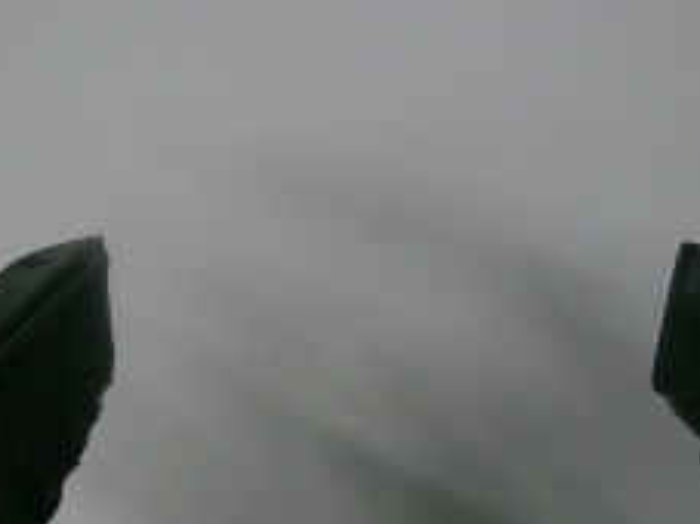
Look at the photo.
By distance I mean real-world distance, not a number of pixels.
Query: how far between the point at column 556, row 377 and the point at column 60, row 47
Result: They're about 16.7 cm apart.
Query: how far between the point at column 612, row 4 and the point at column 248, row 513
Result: They're about 16.0 cm apart.
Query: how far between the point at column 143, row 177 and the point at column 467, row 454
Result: They're about 10.6 cm apart.
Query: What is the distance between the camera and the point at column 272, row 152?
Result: Roughly 17.3 cm.
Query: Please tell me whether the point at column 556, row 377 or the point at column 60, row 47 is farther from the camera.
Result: The point at column 60, row 47 is more distant.
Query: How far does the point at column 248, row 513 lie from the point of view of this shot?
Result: That's 13.6 cm.
